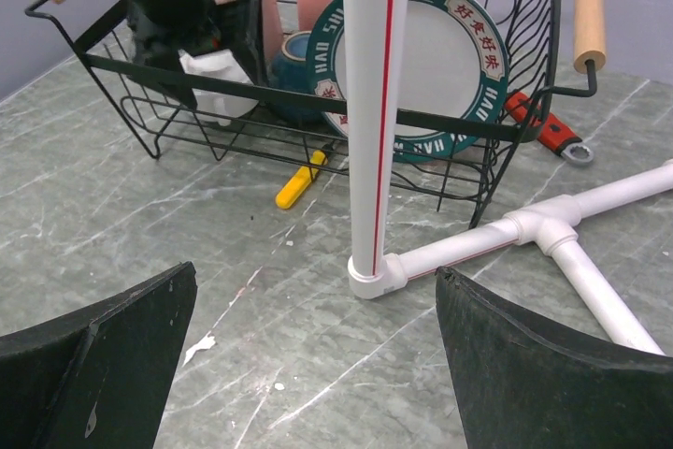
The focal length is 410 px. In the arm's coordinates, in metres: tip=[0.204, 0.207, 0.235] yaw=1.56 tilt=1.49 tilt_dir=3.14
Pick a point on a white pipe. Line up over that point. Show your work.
White pipe: pixel (624, 329)
Spot straight below the gripper: (347, 404)
Gap right in the picture ≈ 0.230 m
Gap up in the picture ≈ 0.048 m
Picture right, in the arm's axes = (cos(yaw), sin(yaw)) = (cos(1.56), sin(1.56)) = (0.011, 1.000)
Picture up, in the arm's axes = (-sin(yaw), cos(yaw)) = (-1.000, 0.011)
Move = gap right × picture right + gap up × picture up = 0.230 × (0.011, 1.000) + 0.048 × (-1.000, 0.011) = (-0.045, 0.231) m
New position = tip + move = (0.204, 0.207) + (-0.045, 0.231) = (0.159, 0.438) m
Length of the move = √((-0.045)² + 0.231²) = 0.235 m
Lined up to begin with (within 0.02 m)? 0.235 ≥ 0.02, so no
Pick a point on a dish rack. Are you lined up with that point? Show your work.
Dish rack: pixel (459, 177)
Spot straight below the gripper: (347, 404)
Gap right in the picture ≈ 0.132 m
Gap up in the picture ≈ 0.235 m
Picture right, in the arm's axes = (cos(yaw), sin(yaw)) = (cos(1.56), sin(1.56)) = (0.011, 1.000)
Picture up, in the arm's axes = (-sin(yaw), cos(yaw)) = (-1.000, 0.011)
Move = gap right × picture right + gap up × picture up = 0.132 × (0.011, 1.000) + 0.235 × (-1.000, 0.011) = (-0.234, 0.135) m
New position = tip + move = (0.204, 0.207) + (-0.234, 0.135) = (-0.030, 0.342) m
Length of the move = √((-0.234)² + 0.135²) = 0.270 m
Lined up (within 0.02 m)? 0.270 ≥ 0.02, so no
